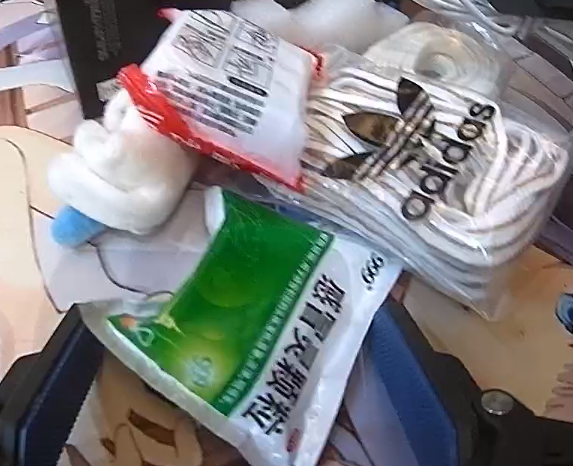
**Question:** Is the red-edged white packet at (235, 88) in excess of 20cm from the lens? Answer yes or no.
**Answer:** No

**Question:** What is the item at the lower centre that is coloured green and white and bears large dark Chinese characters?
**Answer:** A packet of medicinal granules

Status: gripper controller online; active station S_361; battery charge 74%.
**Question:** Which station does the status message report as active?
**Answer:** S_361

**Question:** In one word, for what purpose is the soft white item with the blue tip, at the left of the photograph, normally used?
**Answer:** Play

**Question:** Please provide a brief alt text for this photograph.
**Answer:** Assorted packets and a plush item between gripper jaws

